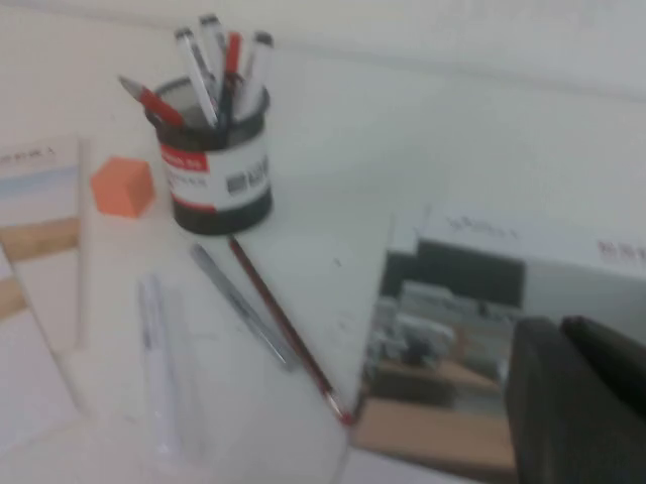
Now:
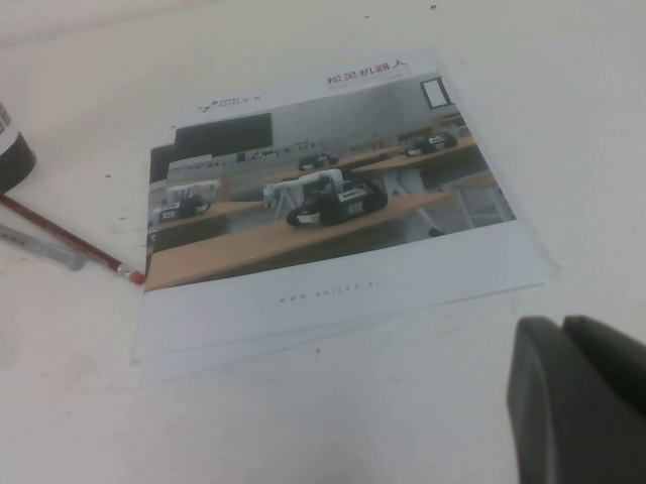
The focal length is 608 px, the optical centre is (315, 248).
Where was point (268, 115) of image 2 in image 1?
[522, 263]
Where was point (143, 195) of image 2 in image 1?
[368, 306]
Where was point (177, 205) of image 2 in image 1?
[403, 343]
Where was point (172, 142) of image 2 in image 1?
[411, 253]
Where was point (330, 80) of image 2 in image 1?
[602, 246]
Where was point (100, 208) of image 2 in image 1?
[323, 302]
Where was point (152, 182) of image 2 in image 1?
[381, 294]
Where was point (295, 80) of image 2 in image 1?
[559, 228]
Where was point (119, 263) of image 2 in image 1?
[329, 388]
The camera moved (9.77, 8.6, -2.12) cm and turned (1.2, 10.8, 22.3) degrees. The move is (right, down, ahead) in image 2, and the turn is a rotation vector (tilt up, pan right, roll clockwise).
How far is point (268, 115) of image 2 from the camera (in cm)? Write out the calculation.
In image 1: (522, 263)
Lens distortion: small
Corrected for the turn = (522, 263) rotated by (-1.2, -10.8, -22.3) degrees = (396, 220)
Disparity in x = 396 − 268 = 128 px
Pixels from centre = 396 − 315 = 81 px
Depth = (focal length × move right − pixels from centre × move ahead) / disparity = (608 × 9.77 − 81 × (-2.12)) / 128 = (5940.16 − (-171.72)) / 128 = 6111.88 / 128 = 47.7 cm
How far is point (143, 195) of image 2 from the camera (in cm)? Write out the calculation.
In image 1: (368, 306)
Lens distortion: small
Corrected for the turn = (368, 306) rotated by (-1.2, -10.8, -22.3) degrees = (276, 316)
Disparity in x = 276 − 143 = 133 px
Pixels from centre = 276 − 315 = -39 px
Depth = (focal length × move right − pixels from centre × move ahead) / disparity = (608 × 9.77 − (-39) × (-2.12)) / 133 = (5940.16 − 82.68) / 133 = 5857.48 / 133 = 44.0 cm
